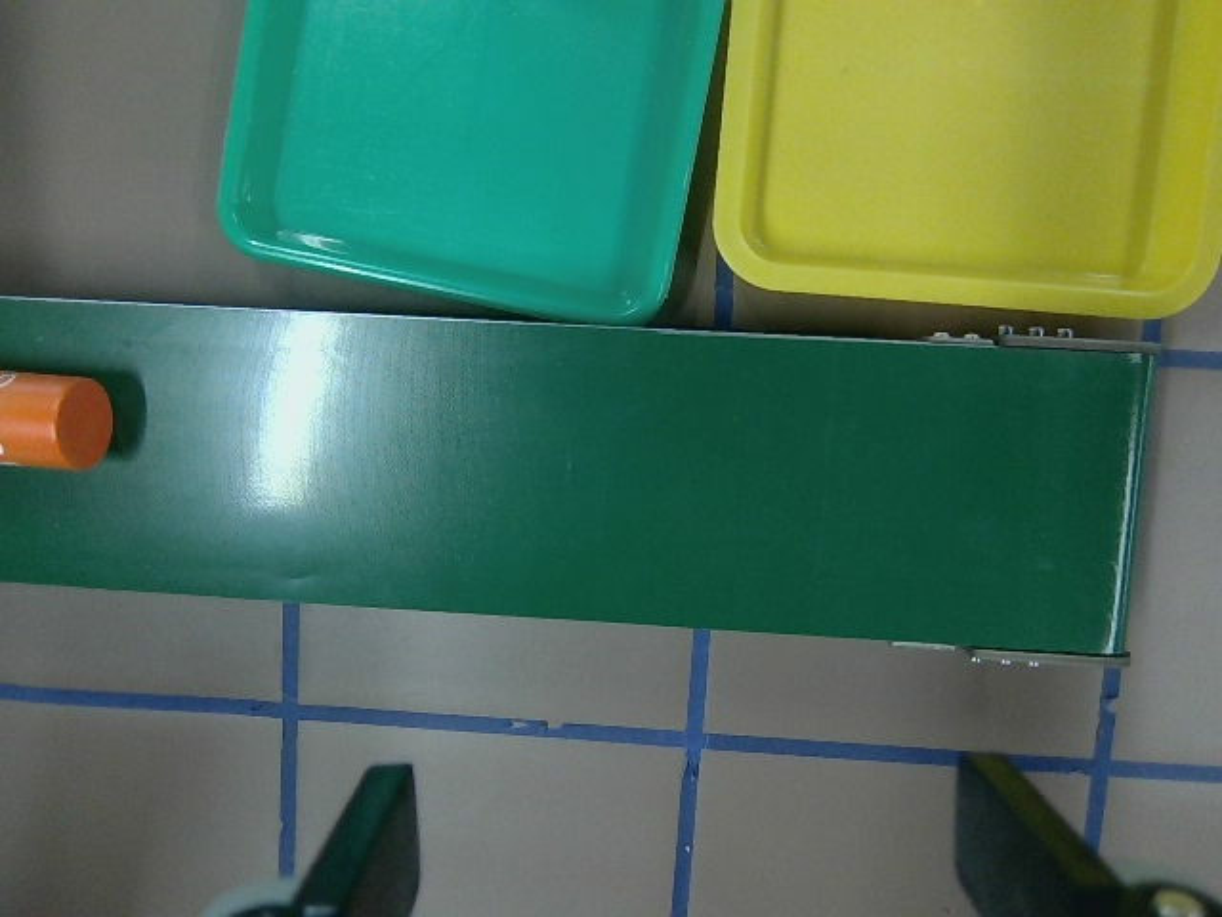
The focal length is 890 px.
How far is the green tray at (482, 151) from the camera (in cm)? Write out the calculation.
Actual size: about 25.2 cm
Edges: (236, 94), (690, 168)
Apparent size = sqrt((690 - 236)^2 + (168 - 94)^2) = 460 px
Depth = focal length * actual size / apparent size = 890 * 25.2 / 460 = 48.8 cm
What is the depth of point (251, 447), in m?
0.452
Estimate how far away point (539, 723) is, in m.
0.533
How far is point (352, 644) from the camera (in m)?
0.535
